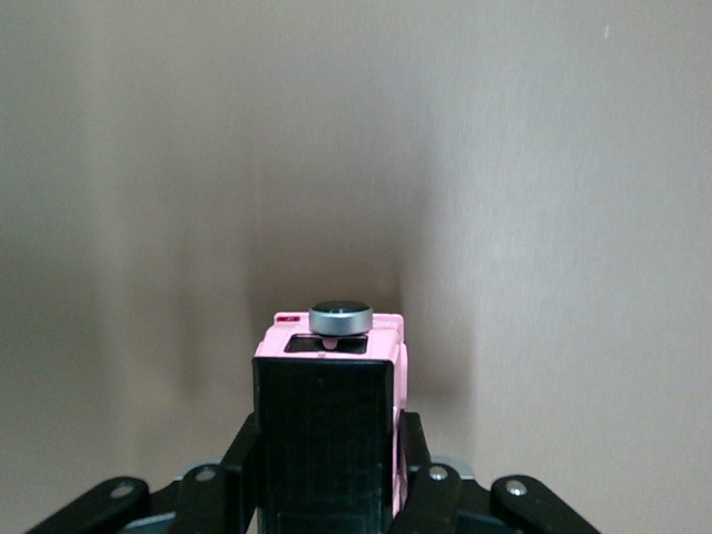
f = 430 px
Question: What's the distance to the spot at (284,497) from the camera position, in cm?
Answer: approx. 13 centimeters

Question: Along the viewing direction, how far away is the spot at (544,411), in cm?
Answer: approx. 17 centimeters

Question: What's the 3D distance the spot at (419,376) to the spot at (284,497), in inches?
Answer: approx. 3 inches

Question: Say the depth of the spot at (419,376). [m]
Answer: approx. 0.17 meters

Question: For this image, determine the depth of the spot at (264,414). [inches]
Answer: approx. 5 inches

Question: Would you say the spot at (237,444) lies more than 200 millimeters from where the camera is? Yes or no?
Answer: no

